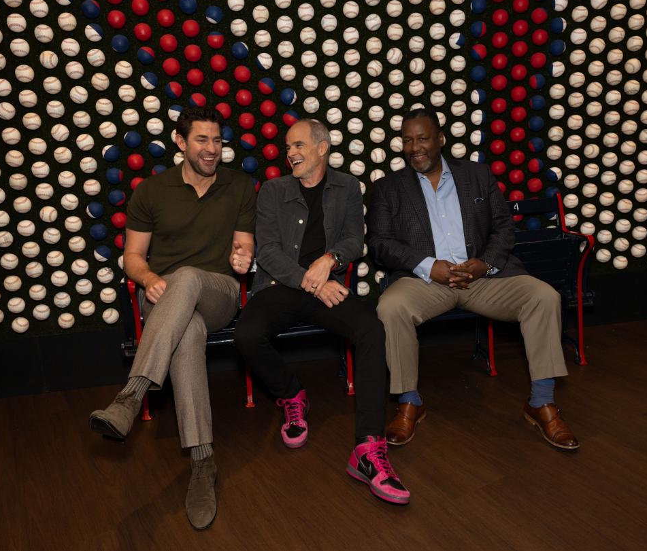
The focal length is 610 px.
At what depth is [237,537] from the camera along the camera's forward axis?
2.17 metres

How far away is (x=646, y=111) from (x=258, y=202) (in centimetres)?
279

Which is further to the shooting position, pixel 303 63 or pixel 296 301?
pixel 303 63

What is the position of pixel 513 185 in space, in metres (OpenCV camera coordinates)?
(1.26, -0.60, 4.07)

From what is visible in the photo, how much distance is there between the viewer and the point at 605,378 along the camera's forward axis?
3426mm

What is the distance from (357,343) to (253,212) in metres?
0.92

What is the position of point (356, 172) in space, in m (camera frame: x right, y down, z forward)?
(0.20, -0.64, 3.84)

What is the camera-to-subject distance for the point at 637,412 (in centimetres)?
299

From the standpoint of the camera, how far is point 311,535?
7.09ft

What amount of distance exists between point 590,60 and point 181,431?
136 inches

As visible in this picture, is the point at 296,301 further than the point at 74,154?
No

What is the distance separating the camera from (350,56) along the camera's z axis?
12.0 feet

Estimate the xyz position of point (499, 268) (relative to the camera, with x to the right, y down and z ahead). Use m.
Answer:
(0.88, -0.03, 3.08)

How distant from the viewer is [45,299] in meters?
3.60

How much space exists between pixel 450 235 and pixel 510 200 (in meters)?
0.92

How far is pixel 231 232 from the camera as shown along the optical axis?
10.3 feet

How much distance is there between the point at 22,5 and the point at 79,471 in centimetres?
244

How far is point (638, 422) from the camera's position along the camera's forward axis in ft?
9.43

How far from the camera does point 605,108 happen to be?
4096mm

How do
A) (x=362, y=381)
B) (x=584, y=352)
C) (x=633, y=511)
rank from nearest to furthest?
1. (x=633, y=511)
2. (x=362, y=381)
3. (x=584, y=352)

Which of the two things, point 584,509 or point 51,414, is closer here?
point 584,509

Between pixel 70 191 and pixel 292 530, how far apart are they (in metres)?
2.33

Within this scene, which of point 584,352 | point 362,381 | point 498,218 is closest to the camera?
point 362,381
